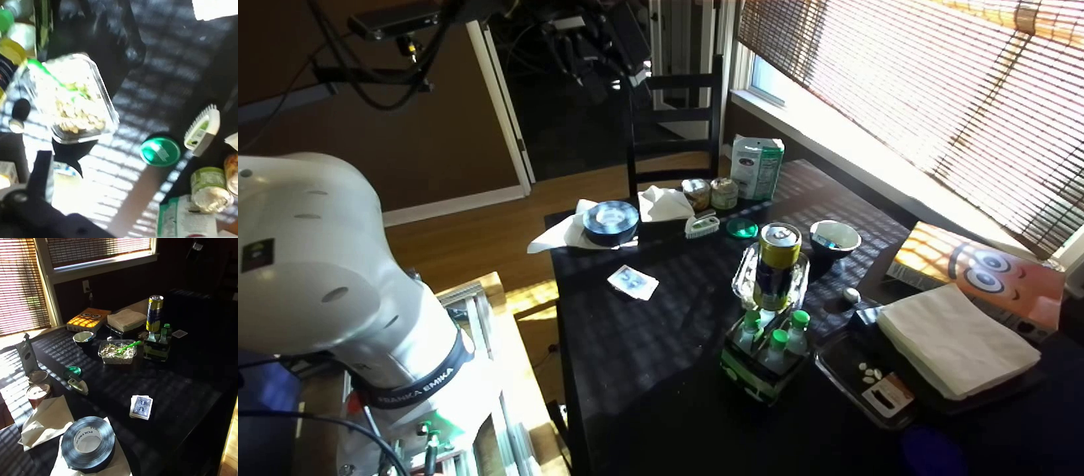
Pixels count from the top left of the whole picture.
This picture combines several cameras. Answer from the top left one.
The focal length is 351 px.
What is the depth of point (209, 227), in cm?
79.4
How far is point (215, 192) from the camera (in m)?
0.76
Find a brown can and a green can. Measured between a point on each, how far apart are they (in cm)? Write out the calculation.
Brown can: at (233, 174), depth ~ 74.1 cm
Green can: at (209, 189), depth ~ 75.7 cm
Offset across the image ~ 5.6 cm
Depth offset = 75.7 - 74.1 = 1.6 cm
Total distance = sqrt(offset across the image**2 + depth offset**2) = sqrt(5.6**2 + 1.6**2) = 5.8 cm
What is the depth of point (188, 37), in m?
0.62
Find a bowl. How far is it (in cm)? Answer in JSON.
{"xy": [67, 185], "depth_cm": 84.8}
